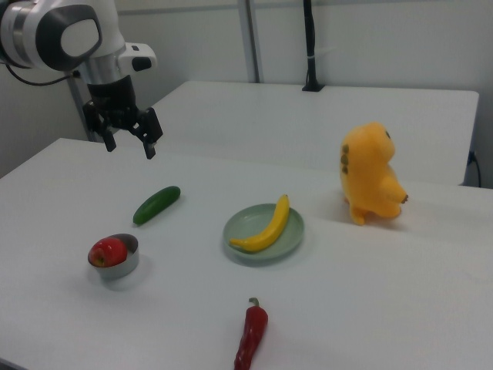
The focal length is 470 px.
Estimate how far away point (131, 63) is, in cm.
78.5
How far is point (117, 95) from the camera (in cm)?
80.4
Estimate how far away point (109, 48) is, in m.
0.752
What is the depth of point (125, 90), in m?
0.813
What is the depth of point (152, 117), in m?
0.843
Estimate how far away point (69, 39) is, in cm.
66.1
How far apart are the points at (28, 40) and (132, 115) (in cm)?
22.9
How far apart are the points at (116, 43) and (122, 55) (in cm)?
2.0
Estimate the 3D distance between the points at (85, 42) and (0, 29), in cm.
11.7
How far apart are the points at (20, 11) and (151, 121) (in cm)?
27.2
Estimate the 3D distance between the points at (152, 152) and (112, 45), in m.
0.213
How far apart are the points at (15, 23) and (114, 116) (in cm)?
24.0
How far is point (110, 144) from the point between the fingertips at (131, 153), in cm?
4.6
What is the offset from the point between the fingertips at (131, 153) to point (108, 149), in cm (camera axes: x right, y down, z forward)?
-4.7, -0.6, 0.5
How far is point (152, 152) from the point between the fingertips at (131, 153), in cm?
5.9
